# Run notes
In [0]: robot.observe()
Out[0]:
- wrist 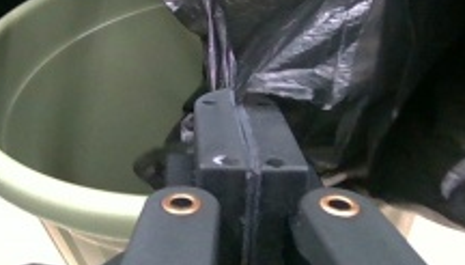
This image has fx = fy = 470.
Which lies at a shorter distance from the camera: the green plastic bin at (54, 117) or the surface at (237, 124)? The surface at (237, 124)
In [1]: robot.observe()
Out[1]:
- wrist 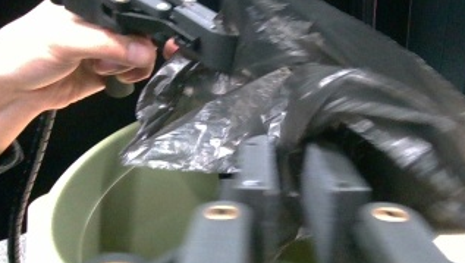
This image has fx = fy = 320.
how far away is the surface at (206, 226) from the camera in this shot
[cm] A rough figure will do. 6 cm
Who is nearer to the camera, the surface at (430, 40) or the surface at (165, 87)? The surface at (165, 87)
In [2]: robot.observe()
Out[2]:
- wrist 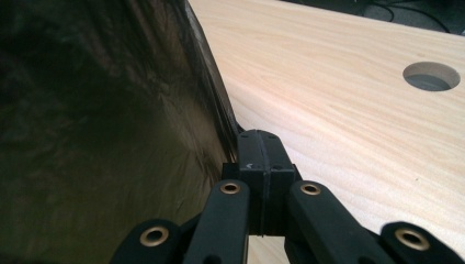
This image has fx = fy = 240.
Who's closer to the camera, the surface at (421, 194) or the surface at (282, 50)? The surface at (421, 194)
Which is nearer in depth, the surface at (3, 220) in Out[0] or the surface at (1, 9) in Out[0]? The surface at (3, 220) in Out[0]
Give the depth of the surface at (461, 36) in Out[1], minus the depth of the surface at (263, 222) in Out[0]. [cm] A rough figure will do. 122 cm
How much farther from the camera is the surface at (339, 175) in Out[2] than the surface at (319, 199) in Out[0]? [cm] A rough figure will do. 14 cm
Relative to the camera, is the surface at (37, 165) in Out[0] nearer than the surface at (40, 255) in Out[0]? Yes
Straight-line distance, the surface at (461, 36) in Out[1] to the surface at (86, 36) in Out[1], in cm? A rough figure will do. 157 cm
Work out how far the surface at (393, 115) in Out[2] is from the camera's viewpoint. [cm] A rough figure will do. 24 cm
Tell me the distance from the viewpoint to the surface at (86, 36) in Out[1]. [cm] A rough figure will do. 21 cm
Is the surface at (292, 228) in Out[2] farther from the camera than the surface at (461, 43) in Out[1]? No
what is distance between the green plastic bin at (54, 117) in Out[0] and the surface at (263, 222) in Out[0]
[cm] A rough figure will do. 19 cm
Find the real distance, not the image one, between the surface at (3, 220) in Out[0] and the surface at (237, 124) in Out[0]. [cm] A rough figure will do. 35 cm
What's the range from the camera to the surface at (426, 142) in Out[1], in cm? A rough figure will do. 8 cm
